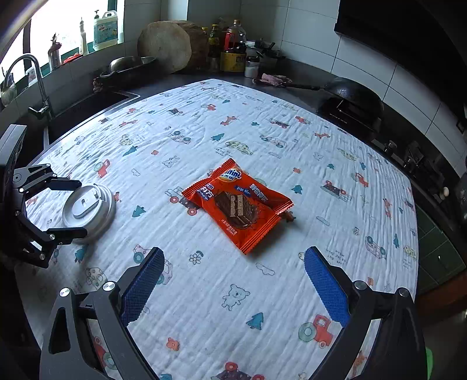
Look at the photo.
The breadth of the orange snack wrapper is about 0.07m.
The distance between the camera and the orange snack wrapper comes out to 0.20m.
